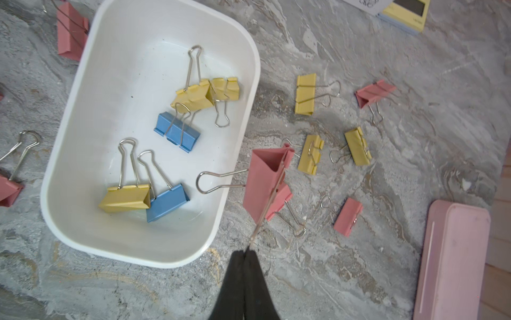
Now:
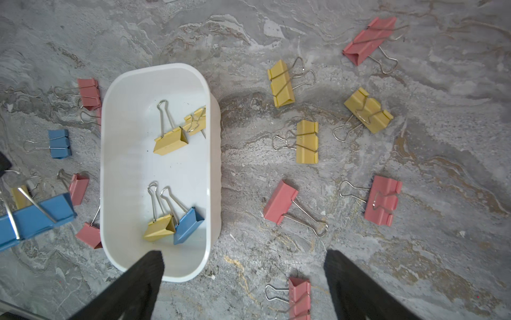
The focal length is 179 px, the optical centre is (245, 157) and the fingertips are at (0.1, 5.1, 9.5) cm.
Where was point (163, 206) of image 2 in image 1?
[138, 172]
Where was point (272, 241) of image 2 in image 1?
[255, 234]
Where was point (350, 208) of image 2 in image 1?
[324, 218]
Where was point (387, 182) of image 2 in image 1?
[359, 204]
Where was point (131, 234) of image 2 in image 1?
[84, 197]
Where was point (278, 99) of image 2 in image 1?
[300, 107]
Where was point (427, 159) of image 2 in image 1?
[378, 194]
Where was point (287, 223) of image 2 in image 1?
[274, 221]
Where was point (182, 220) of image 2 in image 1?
[161, 196]
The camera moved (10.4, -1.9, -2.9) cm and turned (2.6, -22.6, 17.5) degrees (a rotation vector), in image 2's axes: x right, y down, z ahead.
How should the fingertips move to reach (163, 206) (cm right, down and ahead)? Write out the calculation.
In image 1: (138, 172)
Lens distortion: small
With the camera's turn undone = (138, 172) rotated by (-2.6, 22.6, -17.5) degrees = (227, 196)
Parallax in x = 227 − 163 = 64 px
Pixels from centre = 227 − 245 = -18 px
Depth = (focal length × move right − pixels from centre × move ahead) / parallax = (179 × 10.4 − (-18) × (-2.9)) / 64 = (1861.6 − 52.2) / 64 = 1809.4 / 64 = 28.3 cm
Right of the camera ≈ -12.9 cm
Down from the camera ≈ 7.1 cm
Offset = (right, down, depth) − fingertips = (-12.9, 7.1, 28.3) − (0.1, 5.1, 9.5) = (-13.0, 2.0, 18.8) cm
Would the fingertips close on that exact spot? no
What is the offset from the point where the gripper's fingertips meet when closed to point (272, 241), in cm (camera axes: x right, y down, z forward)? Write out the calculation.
In image 1: (255, 234)
Lens distortion: small
With the camera's turn undone = (255, 234) rotated by (-2.6, 22.6, -17.5) degrees = (361, 236)
Parallax in x = 361 − 272 = 89 px
Pixels from centre = 361 − 245 = 116 px
Depth = (focal length × move right − pixels from centre × move ahead) / parallax = (179 × 10.4 − 116 × (-2.9)) / 89 = (1861.6 − (-336.4)) / 89 = 2198 / 89 = 24.7 cm
Right of the camera ≈ 3.7 cm
Down from the camera ≈ 10.7 cm
Offset = (right, down, depth) − fingertips = (3.7, 10.7, 24.7) − (0.1, 5.1, 9.5) = (3.6, 5.6, 15.2) cm
Would the fingertips close on that exact spot? no
